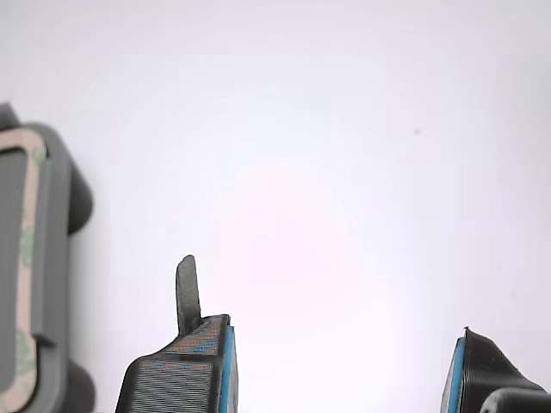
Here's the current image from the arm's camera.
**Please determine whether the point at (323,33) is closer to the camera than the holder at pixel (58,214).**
No.

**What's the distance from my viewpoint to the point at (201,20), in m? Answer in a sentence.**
The point at (201,20) has a depth from the camera of 0.402 m.

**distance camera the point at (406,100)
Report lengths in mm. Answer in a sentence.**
From where the picture was taken, the point at (406,100) is about 363 mm away.

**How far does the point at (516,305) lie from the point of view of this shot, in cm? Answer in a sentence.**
The point at (516,305) has a depth from the camera of 30.0 cm.

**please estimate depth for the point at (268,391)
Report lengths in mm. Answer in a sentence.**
The z-distance from the camera to the point at (268,391) is 286 mm.

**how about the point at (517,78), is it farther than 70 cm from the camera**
No.

